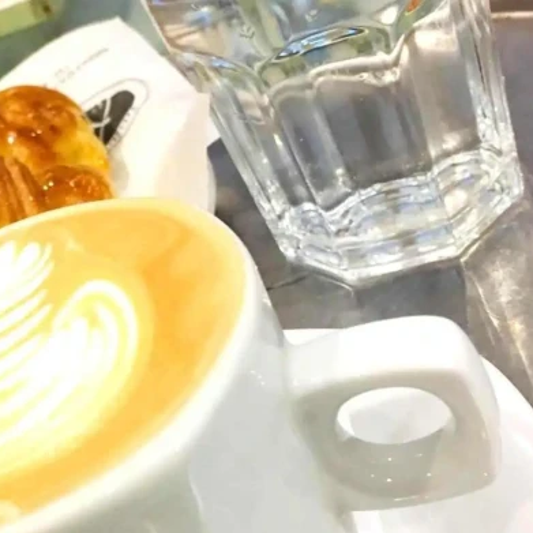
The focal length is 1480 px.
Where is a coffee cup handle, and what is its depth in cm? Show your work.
Position in the image: (390, 368)
Edges: (289, 357), (496, 461)
Size in pixels = sqrt((496 - 289)^2 + (461 - 357)^2) = 232 px
Physical size: about 3.7 cm
Depth = focal length * physical size / size in pixels = 1480 * 3.7 / 232 = 23.6 cm
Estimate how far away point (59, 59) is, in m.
0.417
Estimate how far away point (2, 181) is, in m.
0.359
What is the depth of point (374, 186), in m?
0.326
